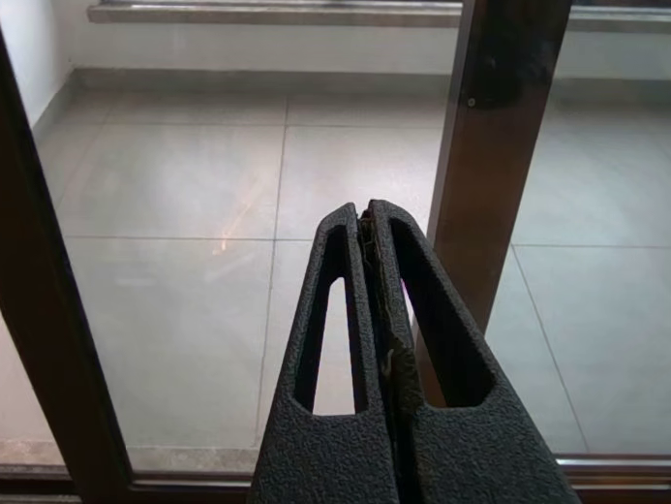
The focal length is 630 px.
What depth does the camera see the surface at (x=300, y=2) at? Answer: 517 mm
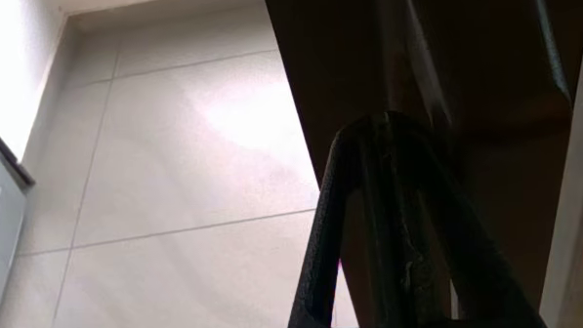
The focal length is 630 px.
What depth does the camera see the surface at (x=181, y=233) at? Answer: 1477 mm
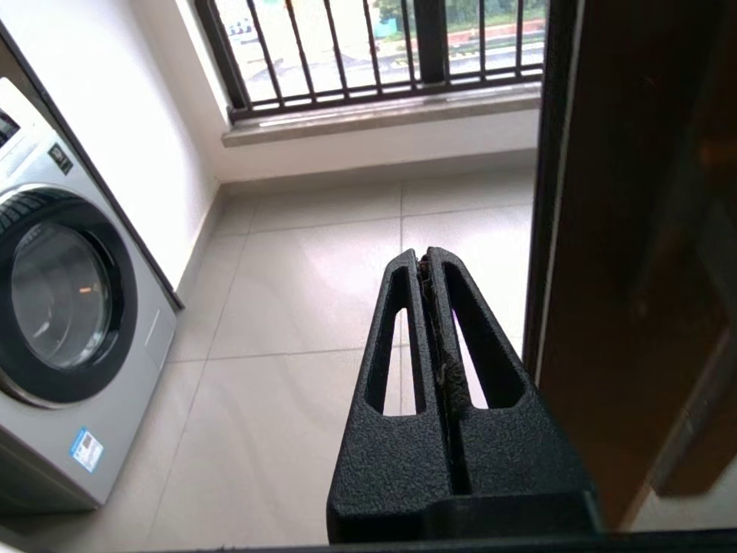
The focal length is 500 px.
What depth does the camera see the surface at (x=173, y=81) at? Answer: 1807 mm
